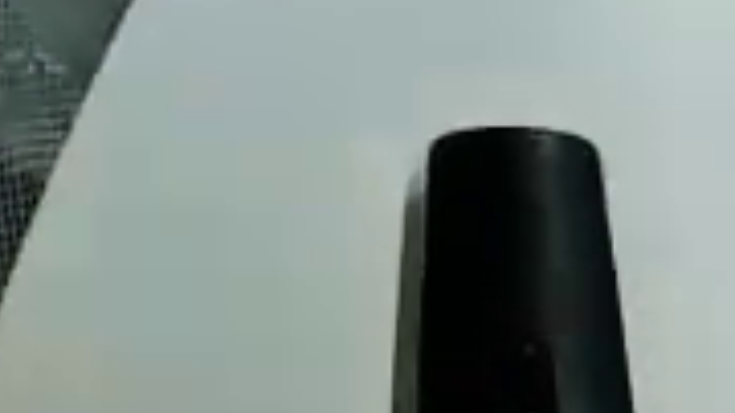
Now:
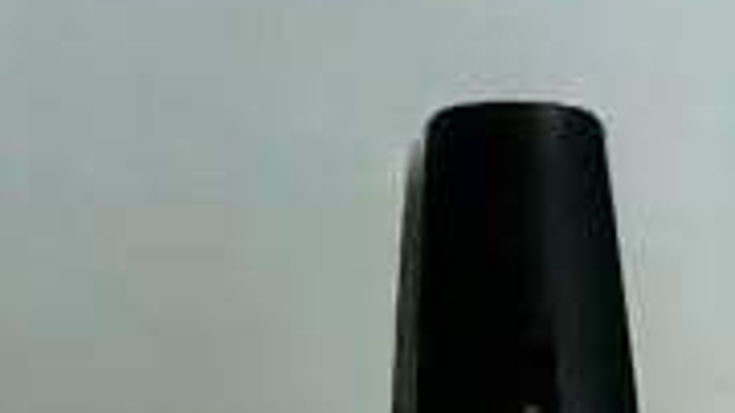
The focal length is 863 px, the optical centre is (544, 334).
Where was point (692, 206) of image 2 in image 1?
out of view
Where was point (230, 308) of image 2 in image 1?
out of view
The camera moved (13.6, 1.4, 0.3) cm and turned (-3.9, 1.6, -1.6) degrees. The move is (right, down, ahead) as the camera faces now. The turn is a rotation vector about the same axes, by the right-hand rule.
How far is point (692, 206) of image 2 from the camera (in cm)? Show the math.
Same point in image 1: out of view, so can't triangulate
Depth by eye ≈ 18.3 cm
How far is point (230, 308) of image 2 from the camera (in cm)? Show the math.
Same point in image 1: out of view, so can't triangulate
Depth by eye ≈ 16.2 cm
